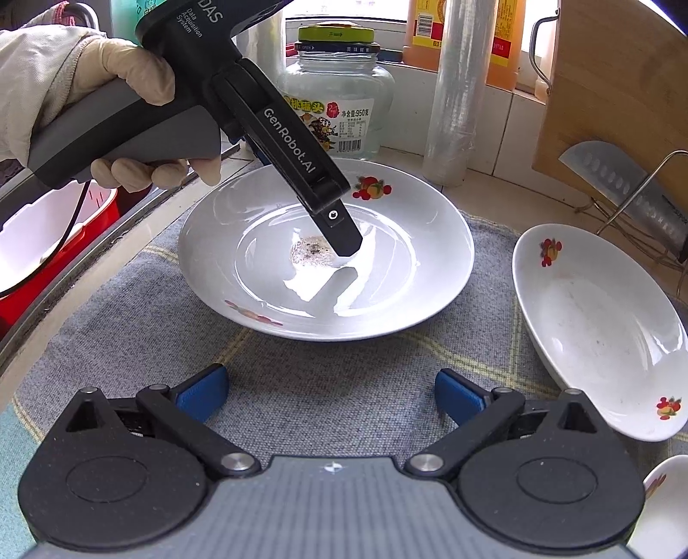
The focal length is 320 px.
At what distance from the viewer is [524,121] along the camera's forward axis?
271 millimetres

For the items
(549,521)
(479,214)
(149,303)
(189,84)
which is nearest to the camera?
(549,521)

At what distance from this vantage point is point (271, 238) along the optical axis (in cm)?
22.4

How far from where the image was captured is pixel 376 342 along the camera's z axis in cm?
16.8

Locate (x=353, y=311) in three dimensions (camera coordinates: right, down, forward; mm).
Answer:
(12, 9, 180)

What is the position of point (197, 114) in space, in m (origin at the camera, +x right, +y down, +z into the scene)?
(-0.077, -0.103, 0.148)

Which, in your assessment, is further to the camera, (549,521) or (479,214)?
(479,214)

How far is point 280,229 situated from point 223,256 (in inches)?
2.00

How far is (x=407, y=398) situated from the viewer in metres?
0.146

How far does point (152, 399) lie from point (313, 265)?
143 millimetres

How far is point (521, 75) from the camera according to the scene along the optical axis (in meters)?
0.296

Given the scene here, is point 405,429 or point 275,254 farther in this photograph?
point 275,254

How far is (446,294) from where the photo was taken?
15.9 centimetres

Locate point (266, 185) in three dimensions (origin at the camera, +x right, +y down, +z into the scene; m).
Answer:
(-0.052, -0.087, 0.240)

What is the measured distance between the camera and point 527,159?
0.300m

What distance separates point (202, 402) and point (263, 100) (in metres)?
0.126

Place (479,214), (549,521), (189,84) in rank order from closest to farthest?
(549,521) → (189,84) → (479,214)

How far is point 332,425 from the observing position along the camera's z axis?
0.450 ft

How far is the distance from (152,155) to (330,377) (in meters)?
0.158

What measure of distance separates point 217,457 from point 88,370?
0.150 metres

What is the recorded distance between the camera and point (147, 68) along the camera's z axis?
0.355 ft

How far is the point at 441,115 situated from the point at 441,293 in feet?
0.656

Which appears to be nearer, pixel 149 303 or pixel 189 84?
pixel 189 84
